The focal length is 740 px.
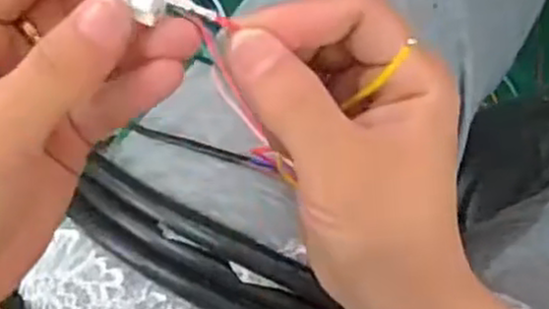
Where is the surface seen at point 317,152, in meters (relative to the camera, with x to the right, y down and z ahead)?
(0.013, -0.001, 0.219)

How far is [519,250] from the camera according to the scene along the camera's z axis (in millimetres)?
442

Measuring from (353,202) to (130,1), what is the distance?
89 millimetres

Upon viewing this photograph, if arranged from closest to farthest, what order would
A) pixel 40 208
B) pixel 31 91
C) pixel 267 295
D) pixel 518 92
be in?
1. pixel 31 91
2. pixel 40 208
3. pixel 267 295
4. pixel 518 92

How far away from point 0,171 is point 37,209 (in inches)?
1.17

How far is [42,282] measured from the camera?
412mm

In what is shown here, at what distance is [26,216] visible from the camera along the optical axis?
23.2 cm

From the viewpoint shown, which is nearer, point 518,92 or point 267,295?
point 267,295

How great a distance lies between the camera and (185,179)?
0.385m

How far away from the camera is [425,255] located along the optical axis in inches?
9.26

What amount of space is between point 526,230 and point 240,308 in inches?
7.68

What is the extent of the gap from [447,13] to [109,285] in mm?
221

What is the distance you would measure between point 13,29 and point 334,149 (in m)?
0.110

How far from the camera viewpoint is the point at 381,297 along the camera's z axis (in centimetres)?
24.5

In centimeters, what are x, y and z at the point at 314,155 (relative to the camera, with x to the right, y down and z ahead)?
(1.2, 0.0, 22.1)

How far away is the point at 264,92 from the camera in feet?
0.715

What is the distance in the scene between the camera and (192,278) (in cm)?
37.2

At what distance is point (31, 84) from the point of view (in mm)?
209

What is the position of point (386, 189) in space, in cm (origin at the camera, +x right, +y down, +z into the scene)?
(3.4, 1.0, 22.3)

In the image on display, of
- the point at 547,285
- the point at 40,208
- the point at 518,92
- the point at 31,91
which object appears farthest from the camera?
the point at 518,92

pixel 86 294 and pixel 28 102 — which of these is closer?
pixel 28 102

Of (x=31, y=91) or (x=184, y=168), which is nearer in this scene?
(x=31, y=91)

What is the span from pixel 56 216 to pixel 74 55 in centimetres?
6.3
